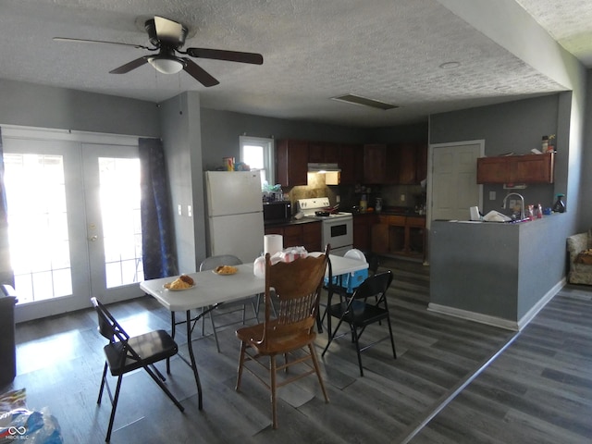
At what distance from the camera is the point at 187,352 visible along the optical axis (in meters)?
3.17

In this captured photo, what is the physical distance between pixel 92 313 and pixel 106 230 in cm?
99

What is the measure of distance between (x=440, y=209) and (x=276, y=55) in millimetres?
4119

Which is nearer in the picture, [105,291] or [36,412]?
[36,412]

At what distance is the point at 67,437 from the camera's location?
2135 mm

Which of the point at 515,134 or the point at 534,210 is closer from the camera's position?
the point at 534,210

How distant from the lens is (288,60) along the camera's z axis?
313 centimetres

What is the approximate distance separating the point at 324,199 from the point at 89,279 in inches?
159

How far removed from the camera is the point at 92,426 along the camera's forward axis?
2.23m

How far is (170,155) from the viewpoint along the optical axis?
459cm

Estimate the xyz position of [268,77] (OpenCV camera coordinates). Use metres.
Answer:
(-0.27, -1.45, 3.60)

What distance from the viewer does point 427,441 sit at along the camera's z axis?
2.04 m

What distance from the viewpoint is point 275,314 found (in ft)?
12.8

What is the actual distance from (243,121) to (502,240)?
3833mm

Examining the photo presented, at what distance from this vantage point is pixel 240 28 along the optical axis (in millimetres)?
2500

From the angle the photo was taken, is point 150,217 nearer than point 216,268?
No

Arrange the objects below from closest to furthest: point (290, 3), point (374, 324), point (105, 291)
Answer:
point (290, 3), point (374, 324), point (105, 291)

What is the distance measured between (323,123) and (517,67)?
357cm

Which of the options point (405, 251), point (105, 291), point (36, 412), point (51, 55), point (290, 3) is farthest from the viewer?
point (405, 251)

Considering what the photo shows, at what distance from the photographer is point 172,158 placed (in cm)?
456

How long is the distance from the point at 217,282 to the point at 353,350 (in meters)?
1.36

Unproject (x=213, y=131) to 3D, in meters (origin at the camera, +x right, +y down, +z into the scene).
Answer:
(-1.18, -1.28, 5.12)

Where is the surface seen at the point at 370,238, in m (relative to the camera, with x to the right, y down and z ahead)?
(1.44, 0.31, 6.97)
